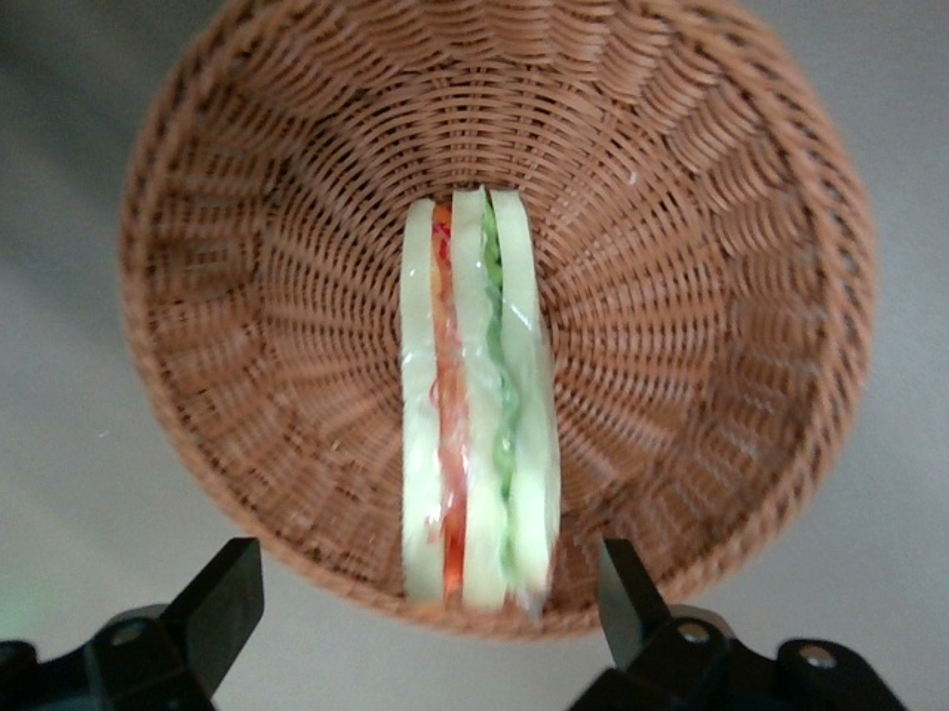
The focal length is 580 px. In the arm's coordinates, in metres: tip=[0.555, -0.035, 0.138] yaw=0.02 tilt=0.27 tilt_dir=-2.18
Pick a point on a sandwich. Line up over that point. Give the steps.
Sandwich: pixel (478, 408)
Where the gripper would land: (458, 480)
Offset right in the picture ≈ 0.005 m
Offset up in the picture ≈ 0.023 m
Picture right, in the arm's axes = (cos(yaw), sin(yaw)) = (cos(0.02), sin(0.02)) = (1.000, 0.020)
Picture up, in the arm's axes = (-sin(yaw), cos(yaw)) = (-0.020, 1.000)
Move = offset right · picture right + offset up · picture up = 0.005 · (1.000, 0.020) + 0.023 · (-0.020, 1.000) = (0.005, 0.023) m
Goal = tip + move = (0.555, -0.035) + (0.005, 0.023) = (0.560, -0.012) m
Distance to move = √(0.005² + 0.023²) = 0.024 m
Lined up before moving (within 0.02 m)? 0.024 ≥ 0.02, so no
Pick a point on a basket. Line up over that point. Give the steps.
Basket: pixel (712, 296)
Where the gripper would land: (458, 480)
Offset right in the picture ≈ 0.094 m
Offset up in the picture ≈ 0.045 m
Picture right, in the arm's axes = (cos(yaw), sin(yaw)) = (cos(0.02), sin(0.02)) = (1.000, 0.020)
Picture up, in the arm's axes = (-sin(yaw), cos(yaw)) = (-0.020, 1.000)
Move = offset right · picture right + offset up · picture up = 0.094 · (1.000, 0.020) + 0.045 · (-0.020, 1.000) = (0.093, 0.047) m
Goal = tip + move = (0.555, -0.035) + (0.093, 0.047) = (0.648, 0.012) m
Distance to move = √(0.093² + 0.047²) = 0.104 m
Lined up before moving (within 0.02 m)? 0.104 ≥ 0.02, so no
